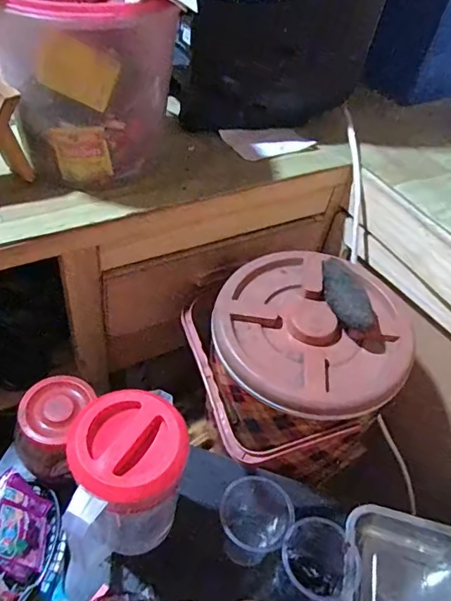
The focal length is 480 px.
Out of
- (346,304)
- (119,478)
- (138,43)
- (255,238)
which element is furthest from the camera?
(255,238)

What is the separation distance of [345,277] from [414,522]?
1.161ft

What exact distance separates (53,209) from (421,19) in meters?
0.715

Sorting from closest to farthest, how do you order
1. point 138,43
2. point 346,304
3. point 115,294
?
point 138,43
point 346,304
point 115,294

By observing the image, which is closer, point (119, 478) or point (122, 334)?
point (119, 478)

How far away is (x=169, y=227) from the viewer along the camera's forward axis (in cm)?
71.0

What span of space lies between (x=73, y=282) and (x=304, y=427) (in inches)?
14.93

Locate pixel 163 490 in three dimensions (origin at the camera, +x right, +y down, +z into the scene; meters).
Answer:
(-0.064, 0.197, 0.483)

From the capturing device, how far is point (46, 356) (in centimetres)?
83.0

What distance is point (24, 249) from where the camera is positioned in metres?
0.602

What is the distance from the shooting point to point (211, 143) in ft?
2.705

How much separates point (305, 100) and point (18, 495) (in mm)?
738

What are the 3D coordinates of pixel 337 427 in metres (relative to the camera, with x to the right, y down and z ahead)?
(0.143, 0.164, 0.627)

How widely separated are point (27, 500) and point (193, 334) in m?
0.333

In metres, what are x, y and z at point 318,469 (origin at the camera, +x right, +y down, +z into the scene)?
(0.143, 0.265, 0.755)

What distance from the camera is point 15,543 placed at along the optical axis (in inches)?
22.36

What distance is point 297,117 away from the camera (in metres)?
0.821

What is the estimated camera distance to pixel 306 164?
78.9 cm

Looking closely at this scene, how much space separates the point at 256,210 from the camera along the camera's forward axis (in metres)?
0.774

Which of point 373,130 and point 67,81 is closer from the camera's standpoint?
point 67,81

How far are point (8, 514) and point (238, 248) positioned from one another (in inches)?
20.50

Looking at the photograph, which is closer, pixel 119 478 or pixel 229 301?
pixel 119 478

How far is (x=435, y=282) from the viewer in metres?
0.731
